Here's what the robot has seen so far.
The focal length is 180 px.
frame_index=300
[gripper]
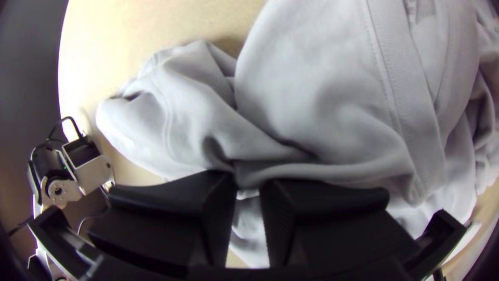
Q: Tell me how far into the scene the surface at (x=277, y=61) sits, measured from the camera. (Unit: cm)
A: 7.6 cm
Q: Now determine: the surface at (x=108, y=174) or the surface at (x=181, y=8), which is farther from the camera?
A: the surface at (x=108, y=174)
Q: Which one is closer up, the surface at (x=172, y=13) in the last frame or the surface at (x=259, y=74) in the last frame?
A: the surface at (x=259, y=74) in the last frame
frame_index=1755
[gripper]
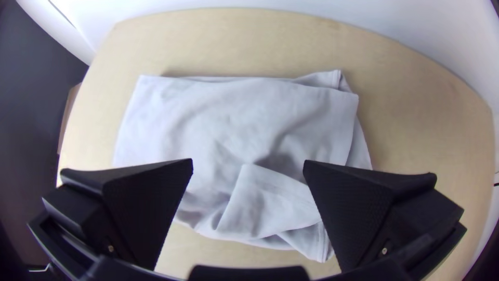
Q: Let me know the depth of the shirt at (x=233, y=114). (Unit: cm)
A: 16.8 cm
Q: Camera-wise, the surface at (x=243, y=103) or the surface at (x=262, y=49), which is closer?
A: the surface at (x=243, y=103)
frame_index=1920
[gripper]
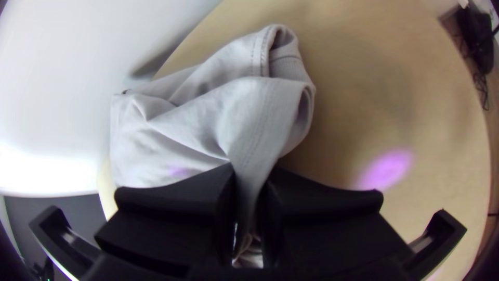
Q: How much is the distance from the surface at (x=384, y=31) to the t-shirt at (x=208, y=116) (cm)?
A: 12.2 cm
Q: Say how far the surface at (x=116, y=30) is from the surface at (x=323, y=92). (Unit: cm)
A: 22.8 cm
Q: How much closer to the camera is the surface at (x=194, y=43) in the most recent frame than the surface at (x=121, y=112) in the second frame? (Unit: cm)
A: 10.8 cm
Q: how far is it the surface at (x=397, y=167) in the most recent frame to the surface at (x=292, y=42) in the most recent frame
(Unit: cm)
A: 9.3 cm
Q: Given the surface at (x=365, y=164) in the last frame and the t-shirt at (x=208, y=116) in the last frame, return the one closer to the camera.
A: the surface at (x=365, y=164) in the last frame
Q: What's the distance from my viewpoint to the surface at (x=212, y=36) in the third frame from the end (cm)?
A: 10.1 cm
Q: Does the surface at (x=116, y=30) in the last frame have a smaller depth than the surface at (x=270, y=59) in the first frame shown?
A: no
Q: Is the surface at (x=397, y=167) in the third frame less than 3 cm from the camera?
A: no
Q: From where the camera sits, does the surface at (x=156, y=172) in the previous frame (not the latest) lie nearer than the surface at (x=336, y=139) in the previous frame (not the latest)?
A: yes
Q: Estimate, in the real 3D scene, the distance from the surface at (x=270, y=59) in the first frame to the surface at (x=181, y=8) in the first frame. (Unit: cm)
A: 8.0 cm
